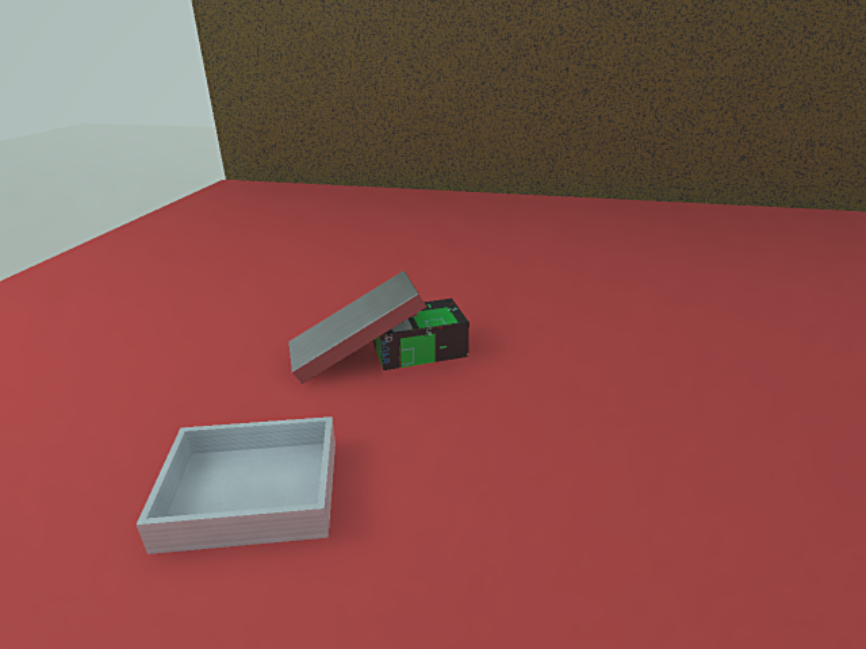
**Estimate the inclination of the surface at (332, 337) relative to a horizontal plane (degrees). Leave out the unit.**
27

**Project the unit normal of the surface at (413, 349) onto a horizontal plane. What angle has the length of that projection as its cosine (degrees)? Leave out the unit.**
0

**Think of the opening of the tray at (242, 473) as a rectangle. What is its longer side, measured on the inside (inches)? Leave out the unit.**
3

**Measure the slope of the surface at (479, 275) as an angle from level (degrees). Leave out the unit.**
0

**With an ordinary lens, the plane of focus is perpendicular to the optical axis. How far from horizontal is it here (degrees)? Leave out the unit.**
61

